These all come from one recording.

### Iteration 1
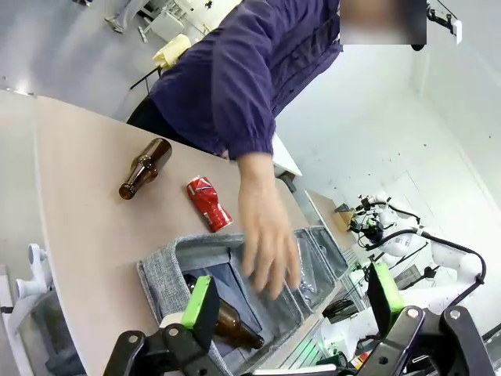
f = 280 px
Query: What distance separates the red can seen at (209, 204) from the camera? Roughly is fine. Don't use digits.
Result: sixty-one centimetres
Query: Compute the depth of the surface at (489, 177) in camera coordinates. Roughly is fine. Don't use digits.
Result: two hundred seventy-six centimetres
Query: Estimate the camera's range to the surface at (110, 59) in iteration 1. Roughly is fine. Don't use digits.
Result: two hundred thirty-nine centimetres

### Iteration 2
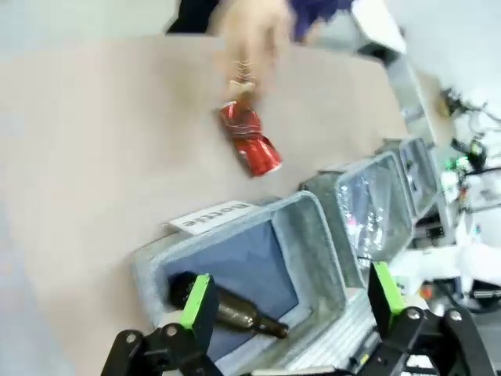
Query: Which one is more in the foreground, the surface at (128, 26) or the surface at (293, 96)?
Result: the surface at (293, 96)

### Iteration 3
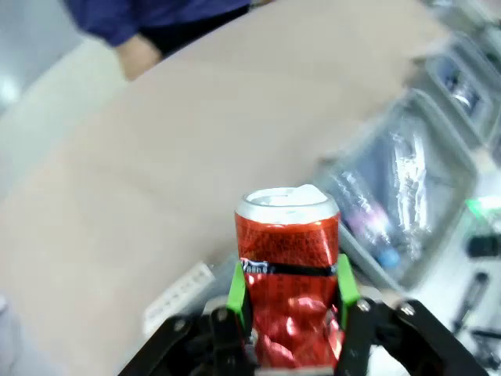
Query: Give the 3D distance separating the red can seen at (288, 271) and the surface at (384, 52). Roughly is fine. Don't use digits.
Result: sixty-one centimetres
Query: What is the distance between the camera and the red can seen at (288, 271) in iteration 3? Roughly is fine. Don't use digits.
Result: twelve centimetres
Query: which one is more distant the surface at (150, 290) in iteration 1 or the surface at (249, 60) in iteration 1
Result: the surface at (249, 60) in iteration 1
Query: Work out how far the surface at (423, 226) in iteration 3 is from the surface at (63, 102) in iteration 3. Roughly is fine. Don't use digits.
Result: one hundred sixty-four centimetres
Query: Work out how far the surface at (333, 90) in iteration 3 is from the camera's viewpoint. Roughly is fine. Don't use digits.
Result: forty-eight centimetres
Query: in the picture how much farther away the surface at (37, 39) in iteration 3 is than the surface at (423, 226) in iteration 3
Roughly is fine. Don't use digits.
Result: seventy-five centimetres
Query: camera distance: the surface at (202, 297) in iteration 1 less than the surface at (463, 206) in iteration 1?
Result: yes
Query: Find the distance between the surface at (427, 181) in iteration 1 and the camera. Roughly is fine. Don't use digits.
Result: three hundred forty-three centimetres
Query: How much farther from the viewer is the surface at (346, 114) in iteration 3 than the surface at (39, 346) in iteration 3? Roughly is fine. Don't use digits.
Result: sixteen centimetres
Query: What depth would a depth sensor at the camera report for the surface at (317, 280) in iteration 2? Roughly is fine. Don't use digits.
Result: forty-eight centimetres
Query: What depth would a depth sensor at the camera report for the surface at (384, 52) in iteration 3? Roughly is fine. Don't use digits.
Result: fifty-three centimetres
